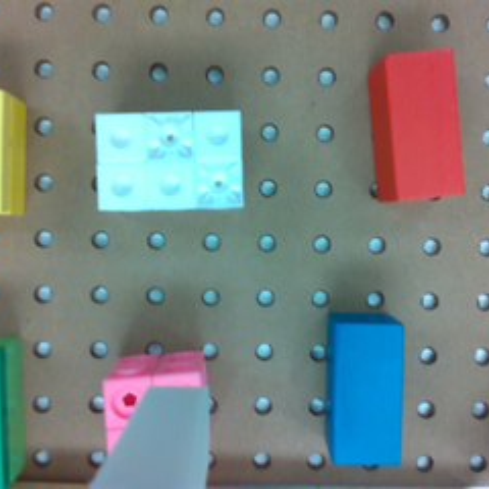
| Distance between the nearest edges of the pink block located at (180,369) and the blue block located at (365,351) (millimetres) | 50mm |
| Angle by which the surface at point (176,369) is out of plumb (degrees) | 3 deg |
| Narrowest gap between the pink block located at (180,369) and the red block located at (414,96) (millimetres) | 100mm |
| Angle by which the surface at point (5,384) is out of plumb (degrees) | 3 deg |
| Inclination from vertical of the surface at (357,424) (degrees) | 88 deg |
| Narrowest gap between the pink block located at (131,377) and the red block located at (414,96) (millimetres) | 116mm |
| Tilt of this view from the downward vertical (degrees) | 3 deg |
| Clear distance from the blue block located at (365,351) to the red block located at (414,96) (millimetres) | 48mm |
